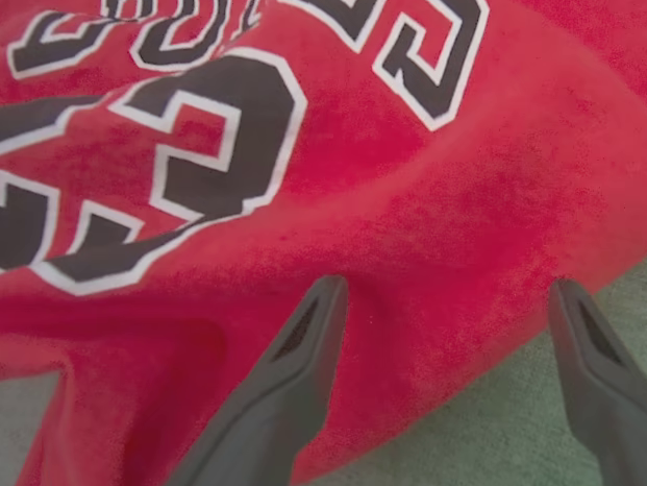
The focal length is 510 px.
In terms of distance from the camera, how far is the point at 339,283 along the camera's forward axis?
10.3cm

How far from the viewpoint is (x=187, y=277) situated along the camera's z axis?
0.389ft

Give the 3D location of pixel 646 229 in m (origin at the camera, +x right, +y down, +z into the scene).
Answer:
(0.074, -0.002, 0.108)

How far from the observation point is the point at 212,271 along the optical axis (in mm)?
118

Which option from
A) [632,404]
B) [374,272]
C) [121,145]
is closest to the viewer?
[632,404]

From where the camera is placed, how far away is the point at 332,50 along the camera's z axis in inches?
5.18

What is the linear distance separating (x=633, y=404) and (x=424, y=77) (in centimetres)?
9.0

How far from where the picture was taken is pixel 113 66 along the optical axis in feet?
0.59

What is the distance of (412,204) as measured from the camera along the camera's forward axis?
0.11m

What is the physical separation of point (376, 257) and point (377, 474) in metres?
0.06

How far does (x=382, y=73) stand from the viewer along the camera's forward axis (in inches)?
5.09

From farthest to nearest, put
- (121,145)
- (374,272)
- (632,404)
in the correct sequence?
(121,145) > (374,272) > (632,404)

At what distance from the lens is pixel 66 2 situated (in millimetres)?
208

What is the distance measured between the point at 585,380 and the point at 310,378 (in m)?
0.04

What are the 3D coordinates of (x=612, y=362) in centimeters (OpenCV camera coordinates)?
(4.5, 1.9, 7.6)

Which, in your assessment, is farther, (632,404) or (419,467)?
(419,467)

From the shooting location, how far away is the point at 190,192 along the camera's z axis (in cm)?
14.2

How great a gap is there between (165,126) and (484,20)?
8.6 centimetres

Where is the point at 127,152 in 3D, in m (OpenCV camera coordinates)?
(-0.048, -0.023, 0.142)

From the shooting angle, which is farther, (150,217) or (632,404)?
(150,217)

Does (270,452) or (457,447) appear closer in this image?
(270,452)

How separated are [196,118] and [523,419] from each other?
0.356ft

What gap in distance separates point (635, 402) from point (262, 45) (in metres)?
0.12
